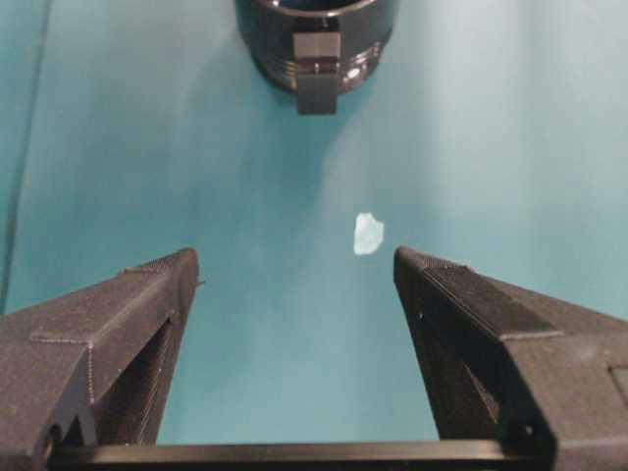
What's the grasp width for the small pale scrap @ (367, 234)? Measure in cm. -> 1.3 centimeters.
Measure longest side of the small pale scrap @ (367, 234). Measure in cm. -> 1.9 centimeters.
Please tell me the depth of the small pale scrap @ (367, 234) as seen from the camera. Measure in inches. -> 10.6 inches.
